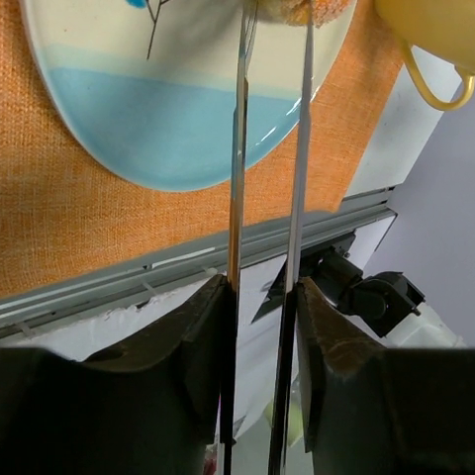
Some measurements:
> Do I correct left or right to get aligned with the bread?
Right.
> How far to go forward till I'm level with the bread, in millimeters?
About 132 millimeters.
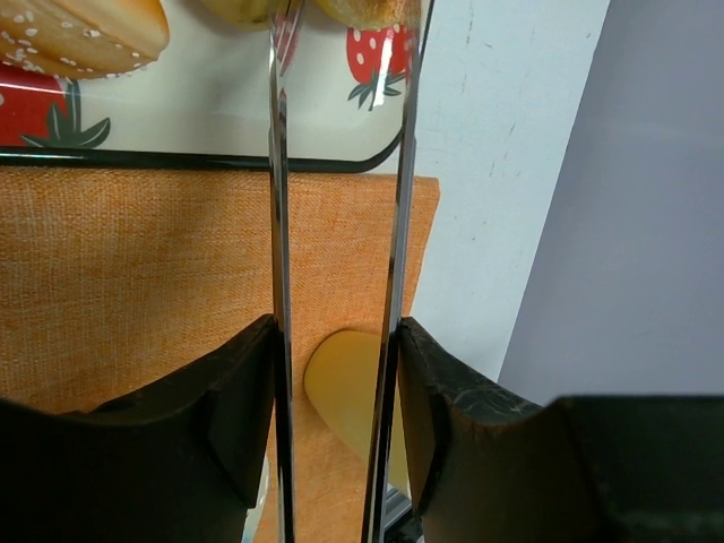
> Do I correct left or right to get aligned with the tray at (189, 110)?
Left.
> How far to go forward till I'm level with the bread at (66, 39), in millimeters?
About 41 millimeters.
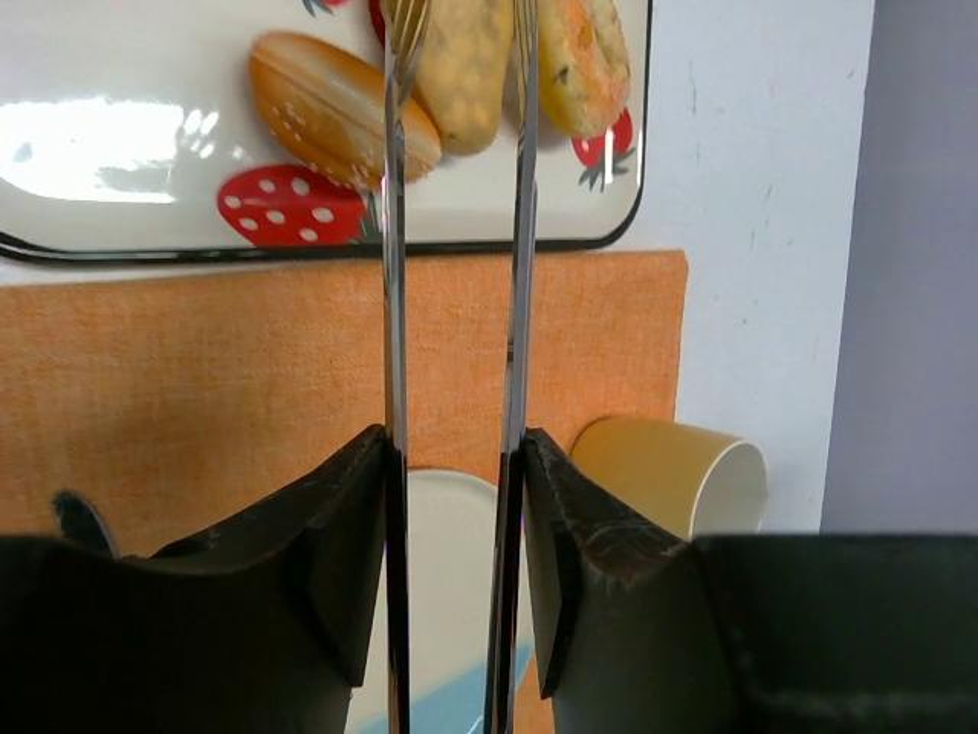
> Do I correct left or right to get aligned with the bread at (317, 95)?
Left.
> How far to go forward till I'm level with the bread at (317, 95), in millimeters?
About 136 millimeters.
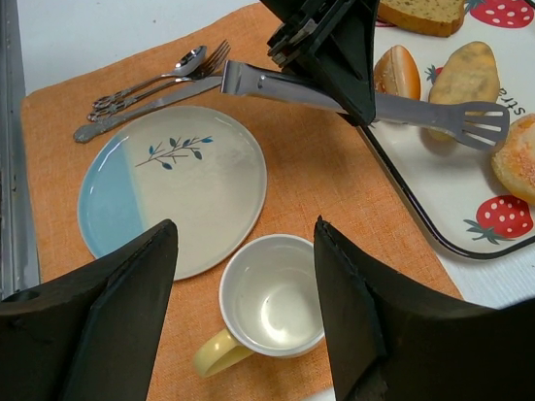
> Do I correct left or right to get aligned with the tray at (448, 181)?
Right.
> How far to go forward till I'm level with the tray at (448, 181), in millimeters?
About 163 millimeters.
